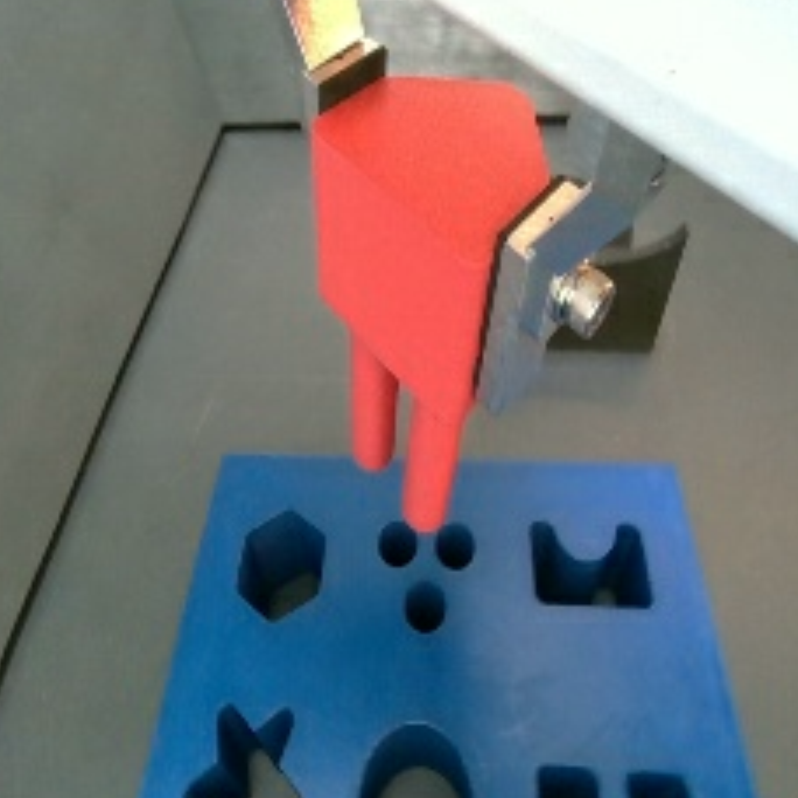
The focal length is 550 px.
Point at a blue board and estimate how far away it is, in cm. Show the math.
Pixel: (551, 652)
Edges: (176, 651), (715, 651)
Apparent size = 715 − 176 = 539 px
Actual size ≈ 22.8 cm
Distance = focal length × actual size ÷ apparent size = 550 × 22.8 ÷ 539 = 23.3 cm
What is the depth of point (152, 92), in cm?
48.8
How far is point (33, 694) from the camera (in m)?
0.284
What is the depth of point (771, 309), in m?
0.382
